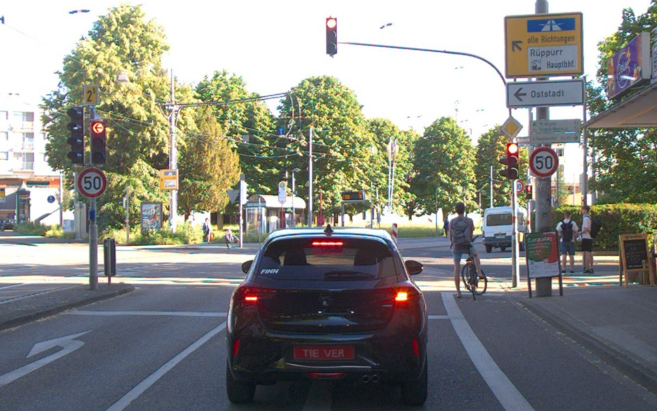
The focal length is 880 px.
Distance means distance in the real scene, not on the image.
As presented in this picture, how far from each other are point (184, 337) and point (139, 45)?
50.2m

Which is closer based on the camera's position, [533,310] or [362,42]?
[533,310]

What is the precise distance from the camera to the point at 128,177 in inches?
2397

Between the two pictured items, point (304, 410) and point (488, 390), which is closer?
point (304, 410)

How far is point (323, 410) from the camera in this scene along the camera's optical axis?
6872 mm

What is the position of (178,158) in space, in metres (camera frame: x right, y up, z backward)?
(-10.62, 3.18, -62.83)

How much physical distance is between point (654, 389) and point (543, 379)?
40.4 inches

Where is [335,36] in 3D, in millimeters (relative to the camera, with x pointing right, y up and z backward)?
(154, 3793, -20677)

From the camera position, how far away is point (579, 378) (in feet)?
28.1

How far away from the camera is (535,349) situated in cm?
1035

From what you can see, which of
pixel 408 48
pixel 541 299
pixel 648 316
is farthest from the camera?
pixel 408 48

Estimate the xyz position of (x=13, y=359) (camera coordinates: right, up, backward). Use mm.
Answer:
(-3425, -1592, -9624)

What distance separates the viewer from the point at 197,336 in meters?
11.6

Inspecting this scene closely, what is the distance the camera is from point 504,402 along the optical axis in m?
7.44

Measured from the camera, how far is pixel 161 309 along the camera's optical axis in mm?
14868

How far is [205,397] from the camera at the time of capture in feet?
25.0

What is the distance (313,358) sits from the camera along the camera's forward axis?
6.84 metres

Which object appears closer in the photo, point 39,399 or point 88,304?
point 39,399

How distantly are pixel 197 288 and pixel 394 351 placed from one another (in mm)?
13189

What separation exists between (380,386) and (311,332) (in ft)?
3.36

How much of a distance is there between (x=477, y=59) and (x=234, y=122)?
5464cm

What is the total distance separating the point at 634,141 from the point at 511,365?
115 ft

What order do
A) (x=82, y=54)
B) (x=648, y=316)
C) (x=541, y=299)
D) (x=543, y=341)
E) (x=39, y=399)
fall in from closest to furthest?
1. (x=39, y=399)
2. (x=543, y=341)
3. (x=648, y=316)
4. (x=541, y=299)
5. (x=82, y=54)
